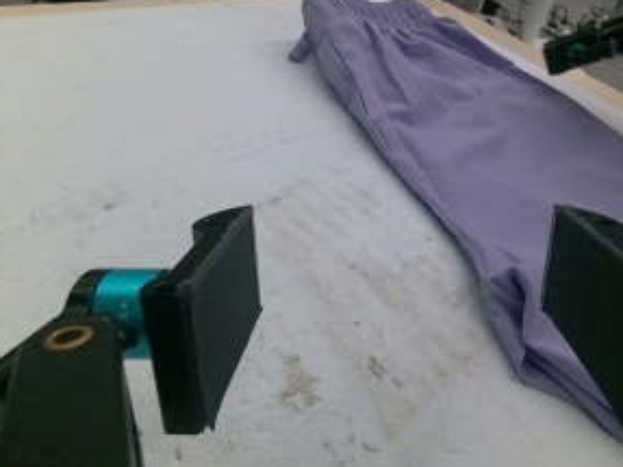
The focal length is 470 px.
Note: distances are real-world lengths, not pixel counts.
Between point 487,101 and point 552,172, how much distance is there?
0.248ft

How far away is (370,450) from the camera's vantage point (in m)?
0.155

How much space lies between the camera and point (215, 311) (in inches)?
3.34

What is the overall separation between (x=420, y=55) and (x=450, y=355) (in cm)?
26.0

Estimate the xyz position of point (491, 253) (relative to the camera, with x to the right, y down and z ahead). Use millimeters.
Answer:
(90, 10, 227)

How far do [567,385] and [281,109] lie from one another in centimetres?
22.5

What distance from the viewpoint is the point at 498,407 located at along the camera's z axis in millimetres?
172

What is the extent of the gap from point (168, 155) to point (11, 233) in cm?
8.0

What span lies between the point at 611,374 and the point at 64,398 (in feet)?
0.288

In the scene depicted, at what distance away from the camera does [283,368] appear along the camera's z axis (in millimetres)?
173

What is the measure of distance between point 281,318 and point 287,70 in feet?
0.724

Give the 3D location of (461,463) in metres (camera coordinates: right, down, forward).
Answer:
(0.051, 0.078, 0.155)

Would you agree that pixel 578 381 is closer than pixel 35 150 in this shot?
Yes

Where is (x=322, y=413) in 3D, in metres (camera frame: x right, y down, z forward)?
(0.004, 0.062, 0.162)

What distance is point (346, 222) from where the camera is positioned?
0.235 meters

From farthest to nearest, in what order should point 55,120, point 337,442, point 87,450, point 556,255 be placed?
point 55,120 → point 337,442 → point 556,255 → point 87,450

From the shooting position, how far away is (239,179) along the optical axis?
0.815 ft

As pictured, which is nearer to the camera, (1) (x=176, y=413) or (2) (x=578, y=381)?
(1) (x=176, y=413)

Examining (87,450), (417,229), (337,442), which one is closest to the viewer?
(87,450)

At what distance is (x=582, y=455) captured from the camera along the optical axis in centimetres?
16.2

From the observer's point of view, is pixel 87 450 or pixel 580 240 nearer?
pixel 87 450

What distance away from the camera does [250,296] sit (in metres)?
0.107

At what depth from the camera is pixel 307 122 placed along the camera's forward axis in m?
0.299
